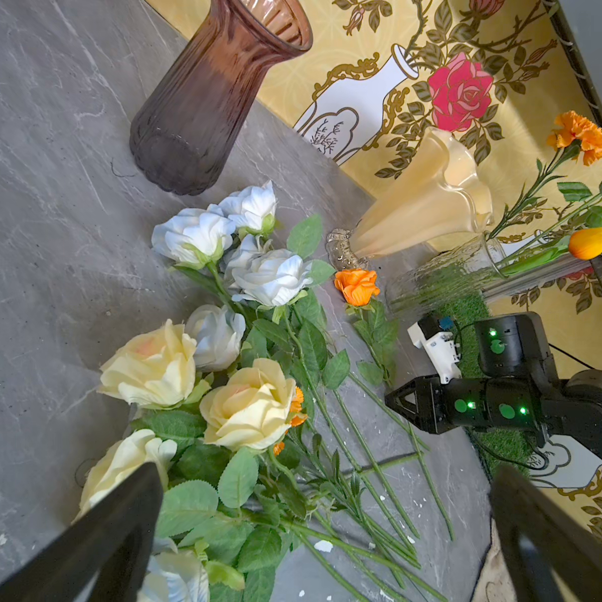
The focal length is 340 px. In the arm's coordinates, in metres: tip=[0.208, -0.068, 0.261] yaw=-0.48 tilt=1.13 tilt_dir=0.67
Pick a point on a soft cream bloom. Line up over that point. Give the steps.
Soft cream bloom: pixel (149, 372)
Going straight down, the gripper lands at: (106, 488)
Error right in the image ≈ -0.009 m, after correcting for the viewing angle (in raw pixels, the point is right of the landing spot)
Error up in the image ≈ 0.067 m
Image right, in the arm's axes = (cos(yaw), sin(yaw)) = (cos(-0.48), sin(-0.48)) = (0.887, -0.462)
Image up, in the arm's axes = (-sin(yaw), cos(yaw)) = (0.462, 0.887)
Move = error right × image right + error up × image up = -0.009 × (0.887, -0.462) + 0.067 × (0.462, 0.887) = (0.023, 0.064) m
New position = tip + move = (0.208, -0.068) + (0.023, 0.064) = (0.231, -0.004) m
Length of the move = √(0.023² + 0.064²) = 0.068 m
Already lined up (within 0.02 m)? 0.068 ≥ 0.02, so no
